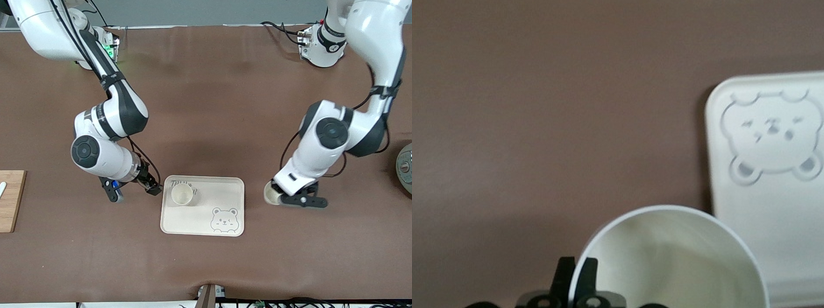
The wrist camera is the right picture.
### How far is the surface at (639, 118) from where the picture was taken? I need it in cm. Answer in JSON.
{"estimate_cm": 33.5}

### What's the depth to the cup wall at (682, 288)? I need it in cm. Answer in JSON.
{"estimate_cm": 18.7}

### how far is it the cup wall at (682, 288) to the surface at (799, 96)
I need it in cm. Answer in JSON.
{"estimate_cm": 25.0}

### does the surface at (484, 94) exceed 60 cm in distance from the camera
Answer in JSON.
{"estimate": false}

